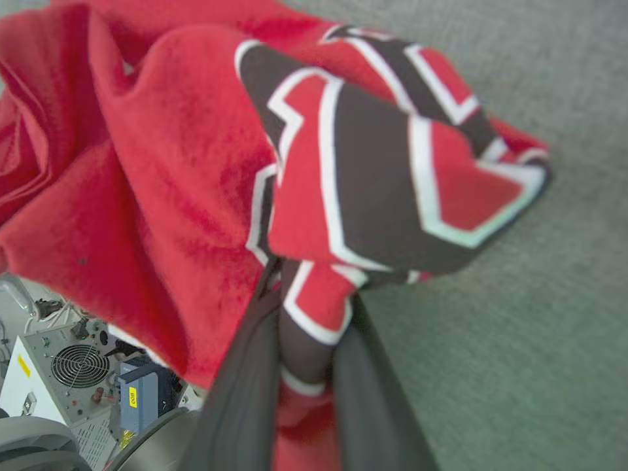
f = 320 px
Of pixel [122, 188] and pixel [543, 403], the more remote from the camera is pixel [122, 188].
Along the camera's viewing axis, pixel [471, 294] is 4.0 inches out.
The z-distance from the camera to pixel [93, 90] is 4.8 inches.
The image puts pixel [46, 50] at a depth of 4.5 inches.
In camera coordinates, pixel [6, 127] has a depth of 5.0 inches.
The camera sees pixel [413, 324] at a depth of 4.4 inches.
